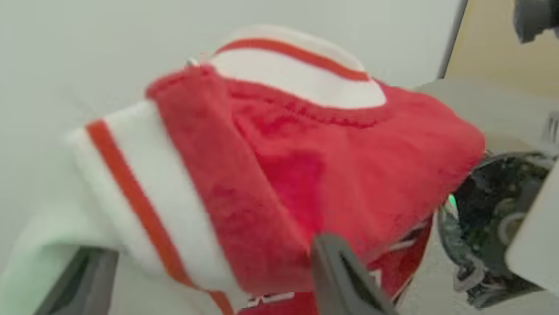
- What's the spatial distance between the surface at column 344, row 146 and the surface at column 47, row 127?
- 52.8 cm
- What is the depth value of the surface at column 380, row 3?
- 119.3 cm
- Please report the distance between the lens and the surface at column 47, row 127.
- 57.2 cm
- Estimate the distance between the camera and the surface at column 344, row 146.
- 14.4 cm
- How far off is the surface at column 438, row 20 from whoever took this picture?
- 152.1 cm
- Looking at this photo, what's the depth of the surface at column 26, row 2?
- 50.7 cm
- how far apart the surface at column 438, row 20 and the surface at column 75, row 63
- 120.5 cm
